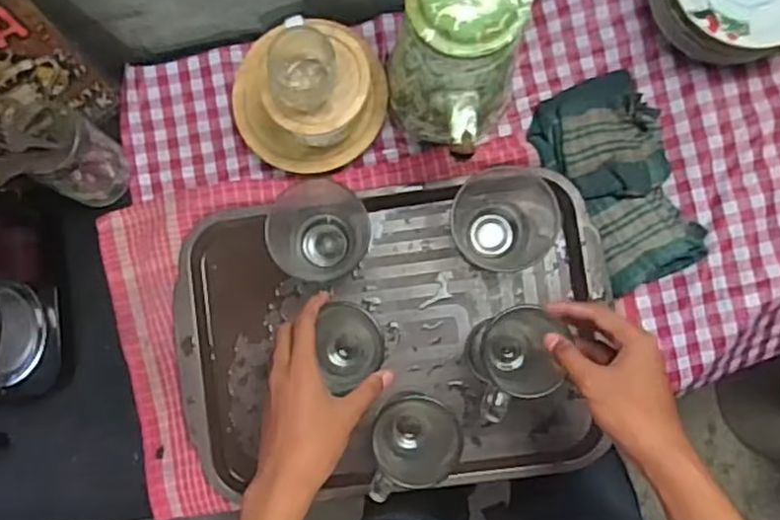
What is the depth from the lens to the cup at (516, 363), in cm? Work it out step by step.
Edges: (510, 308), (536, 401)
Actual span across the view ~ 8.8 cm
Span in pixels = sqrt((536 - 510)**2 + (401 - 308)**2) = 97 px
Focal length ~ 690 px
Depth = focal length * actual span / span in pixels = 690 * 8.8 / 97 = 62.6 cm
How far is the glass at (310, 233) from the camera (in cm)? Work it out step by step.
Edges: (320, 179), (320, 286)
Actual span across the view ~ 10.4 cm
Span in pixels = 286 - 179 = 107 px
Depth = focal length * actual span / span in pixels = 690 * 10.4 / 107 = 67.1 cm
